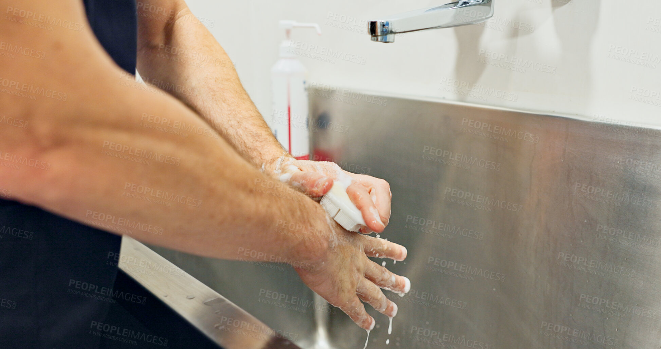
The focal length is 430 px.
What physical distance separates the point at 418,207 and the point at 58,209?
0.53 meters

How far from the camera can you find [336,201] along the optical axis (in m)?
0.51

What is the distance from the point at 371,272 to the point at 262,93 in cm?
67

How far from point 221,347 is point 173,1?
1.85 feet

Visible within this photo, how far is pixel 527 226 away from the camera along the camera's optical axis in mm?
584

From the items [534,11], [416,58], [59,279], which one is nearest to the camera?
[59,279]

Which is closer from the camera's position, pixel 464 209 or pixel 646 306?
pixel 646 306

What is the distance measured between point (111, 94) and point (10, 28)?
0.21 feet

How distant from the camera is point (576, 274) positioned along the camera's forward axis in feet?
1.78

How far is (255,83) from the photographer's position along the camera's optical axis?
108cm

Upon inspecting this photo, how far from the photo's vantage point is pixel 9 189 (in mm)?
300

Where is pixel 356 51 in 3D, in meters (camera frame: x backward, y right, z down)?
(-0.82, 0.05, -0.23)

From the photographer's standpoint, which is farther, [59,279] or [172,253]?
[172,253]

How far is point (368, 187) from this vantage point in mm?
590

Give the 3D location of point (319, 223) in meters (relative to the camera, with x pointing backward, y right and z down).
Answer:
(-0.45, -0.01, 0.05)

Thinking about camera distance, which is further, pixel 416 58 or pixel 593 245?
pixel 416 58

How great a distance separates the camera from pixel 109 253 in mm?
540

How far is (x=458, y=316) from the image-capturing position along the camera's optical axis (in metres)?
0.68

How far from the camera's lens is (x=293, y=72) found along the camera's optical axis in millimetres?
848

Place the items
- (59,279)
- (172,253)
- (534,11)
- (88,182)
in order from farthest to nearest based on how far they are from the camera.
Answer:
1. (172,253)
2. (534,11)
3. (59,279)
4. (88,182)

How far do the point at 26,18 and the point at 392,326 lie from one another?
0.70 metres

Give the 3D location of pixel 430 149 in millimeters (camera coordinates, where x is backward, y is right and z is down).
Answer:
(-680, 160, -41)

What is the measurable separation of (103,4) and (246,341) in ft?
1.48
